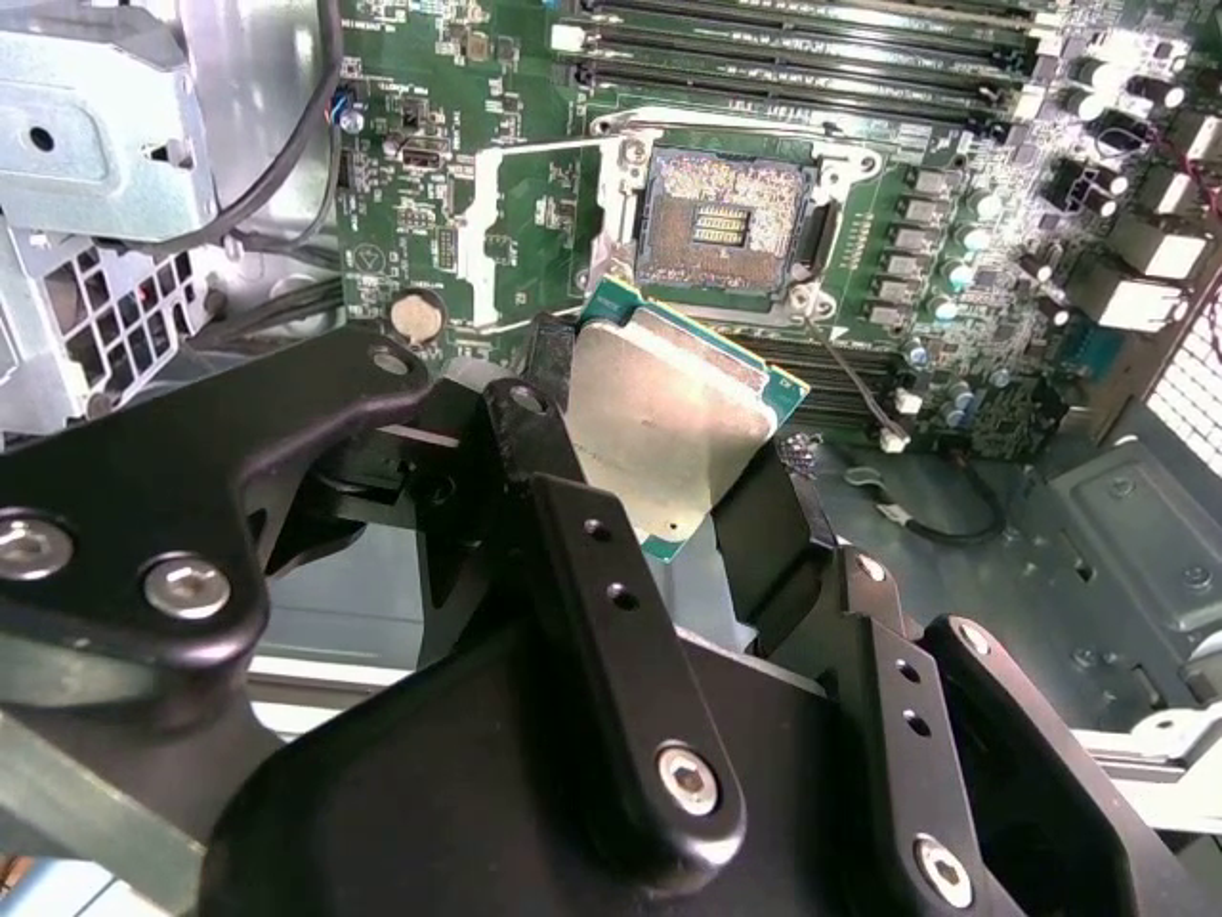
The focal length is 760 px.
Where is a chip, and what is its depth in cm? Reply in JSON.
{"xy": [722, 214], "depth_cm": 27.6}
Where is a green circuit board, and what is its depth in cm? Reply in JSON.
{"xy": [506, 180], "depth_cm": 27.4}
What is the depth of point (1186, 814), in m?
0.222
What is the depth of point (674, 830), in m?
0.059
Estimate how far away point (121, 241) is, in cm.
21.5
